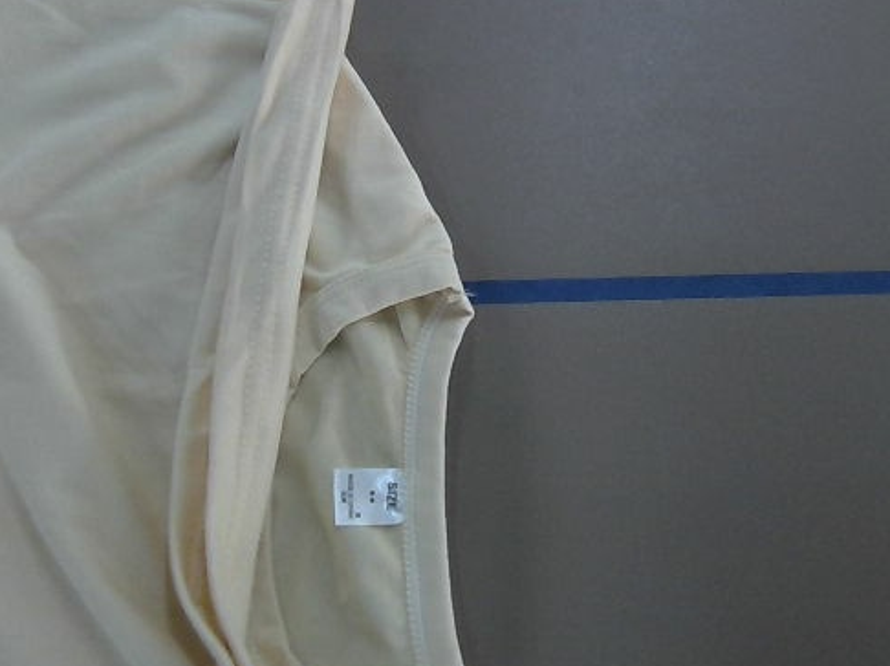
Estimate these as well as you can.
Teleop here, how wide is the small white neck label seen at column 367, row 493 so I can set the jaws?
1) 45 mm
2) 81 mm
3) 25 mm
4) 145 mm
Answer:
3
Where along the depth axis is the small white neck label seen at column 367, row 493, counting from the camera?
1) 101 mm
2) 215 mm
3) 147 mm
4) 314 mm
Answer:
4
